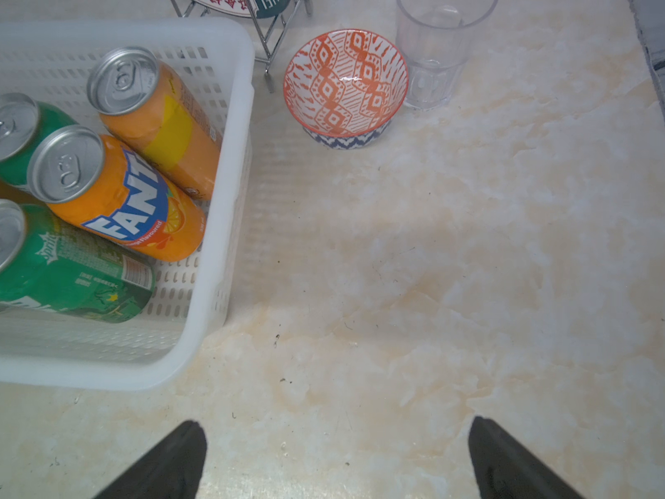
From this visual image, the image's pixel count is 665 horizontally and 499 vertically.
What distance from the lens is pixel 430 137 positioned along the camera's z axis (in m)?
0.30

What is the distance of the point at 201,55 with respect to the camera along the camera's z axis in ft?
0.81

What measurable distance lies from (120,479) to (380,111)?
12.27 inches

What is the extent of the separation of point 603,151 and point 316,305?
316mm

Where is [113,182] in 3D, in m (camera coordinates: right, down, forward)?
(-0.142, -0.040, 0.185)

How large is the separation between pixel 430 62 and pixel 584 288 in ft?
0.76

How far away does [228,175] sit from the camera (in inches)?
7.38

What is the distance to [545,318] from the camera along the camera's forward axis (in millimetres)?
237

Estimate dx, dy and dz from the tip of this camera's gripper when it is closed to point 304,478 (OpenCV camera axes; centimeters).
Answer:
(-2.6, 12.1, 13.0)

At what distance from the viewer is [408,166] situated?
291 mm

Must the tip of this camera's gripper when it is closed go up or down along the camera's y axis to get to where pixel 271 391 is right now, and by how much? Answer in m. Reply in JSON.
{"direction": "down", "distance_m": 0.063}

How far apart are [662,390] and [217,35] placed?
442mm

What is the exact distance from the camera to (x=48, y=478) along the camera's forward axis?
0.24 metres

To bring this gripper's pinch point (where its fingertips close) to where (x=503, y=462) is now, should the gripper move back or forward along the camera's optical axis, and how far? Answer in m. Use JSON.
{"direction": "back", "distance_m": 0.022}

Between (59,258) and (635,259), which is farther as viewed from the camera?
(635,259)

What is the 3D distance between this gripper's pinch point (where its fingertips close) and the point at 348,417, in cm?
16.0

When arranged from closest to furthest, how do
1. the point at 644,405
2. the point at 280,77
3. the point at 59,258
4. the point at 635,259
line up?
1. the point at 59,258
2. the point at 644,405
3. the point at 635,259
4. the point at 280,77

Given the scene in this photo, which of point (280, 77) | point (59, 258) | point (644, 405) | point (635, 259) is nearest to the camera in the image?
point (59, 258)

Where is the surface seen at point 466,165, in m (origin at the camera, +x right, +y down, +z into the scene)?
(0.136, -0.079, 0.285)

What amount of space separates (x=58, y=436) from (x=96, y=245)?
0.18 metres

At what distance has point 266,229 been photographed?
0.29 m

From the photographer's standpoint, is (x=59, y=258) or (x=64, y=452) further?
(x=64, y=452)

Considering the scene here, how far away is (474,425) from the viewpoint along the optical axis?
8.8cm

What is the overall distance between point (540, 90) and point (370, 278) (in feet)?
0.87

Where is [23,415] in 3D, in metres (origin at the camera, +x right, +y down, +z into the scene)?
(-0.292, 0.146, 0.263)

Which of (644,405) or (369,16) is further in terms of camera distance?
(369,16)

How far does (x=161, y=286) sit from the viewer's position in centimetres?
28.0
